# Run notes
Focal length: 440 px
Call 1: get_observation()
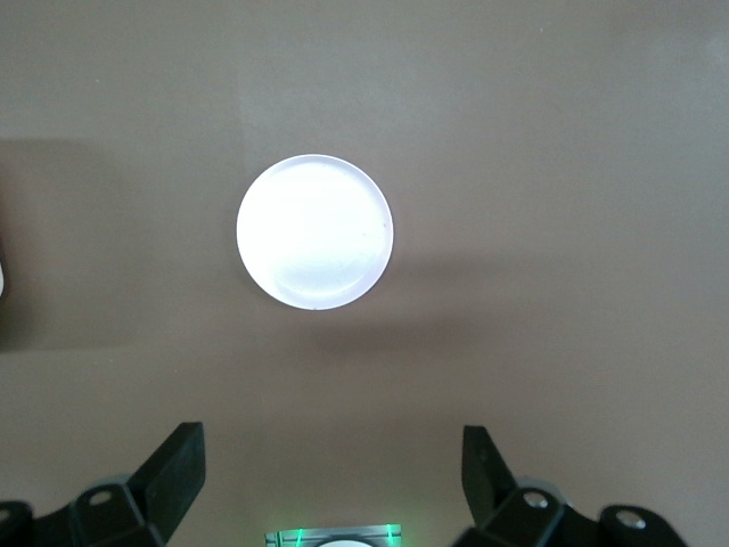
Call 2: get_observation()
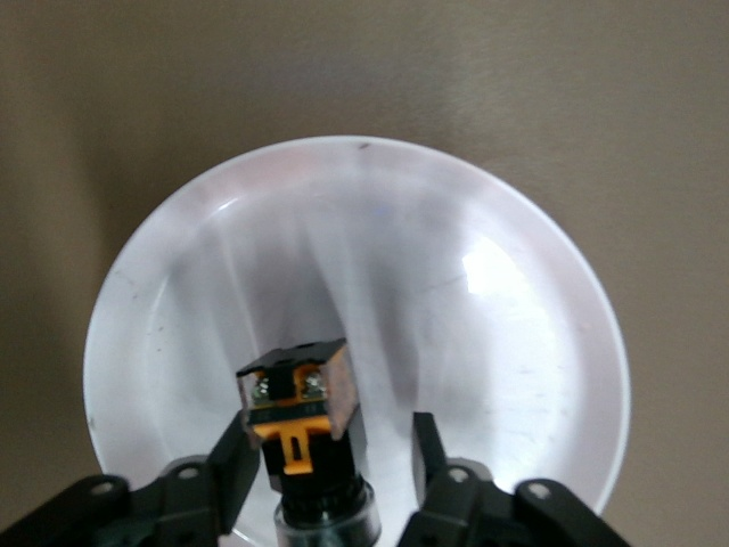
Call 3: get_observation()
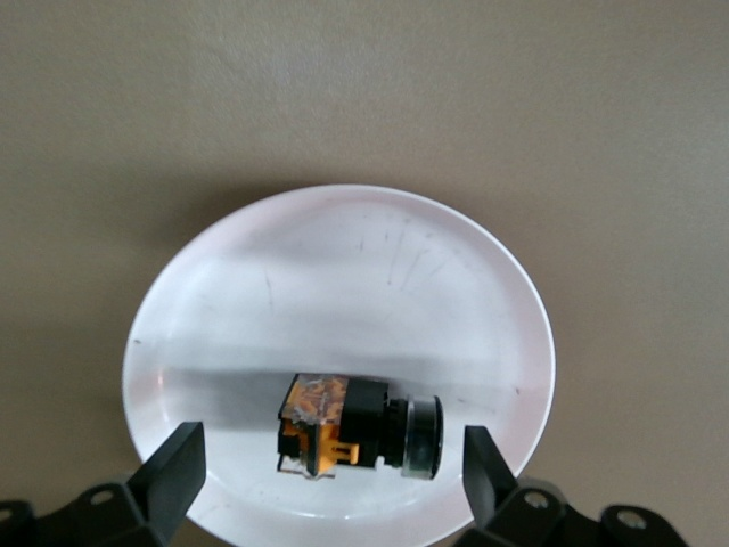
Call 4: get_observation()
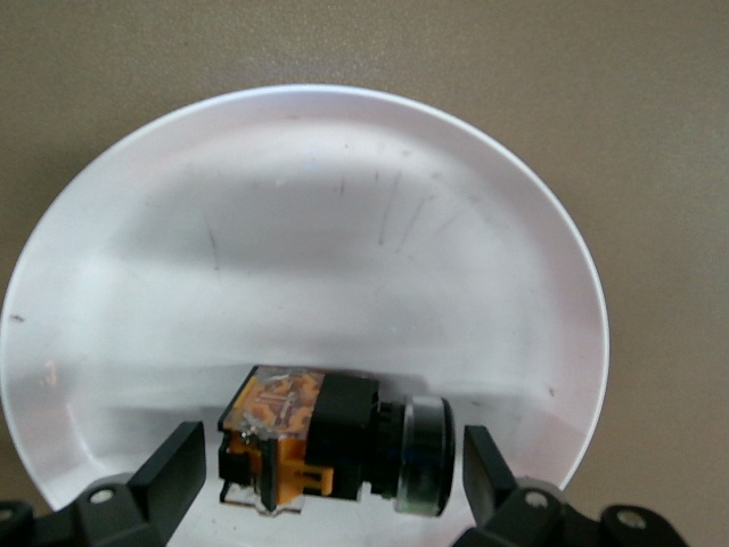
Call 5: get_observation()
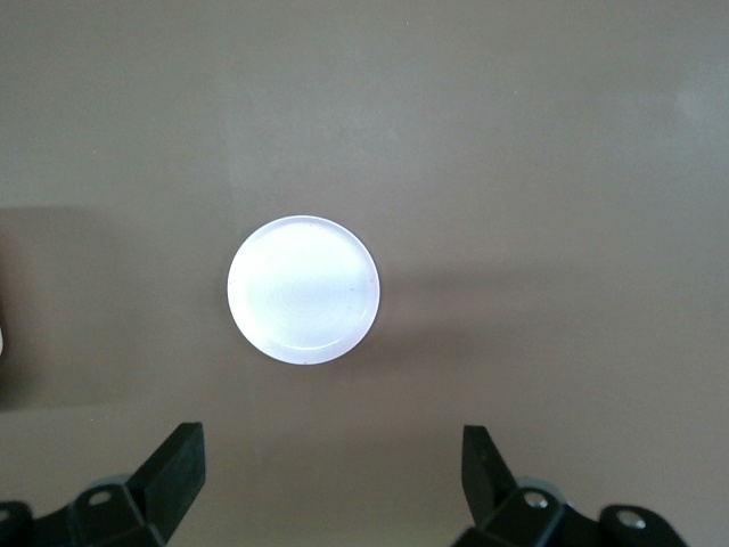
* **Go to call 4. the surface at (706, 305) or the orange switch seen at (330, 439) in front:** The orange switch seen at (330, 439)
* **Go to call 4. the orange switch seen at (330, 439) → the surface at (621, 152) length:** 0.126 m
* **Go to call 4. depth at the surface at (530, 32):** 0.127 m
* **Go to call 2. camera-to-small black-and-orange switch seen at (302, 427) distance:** 0.132 m
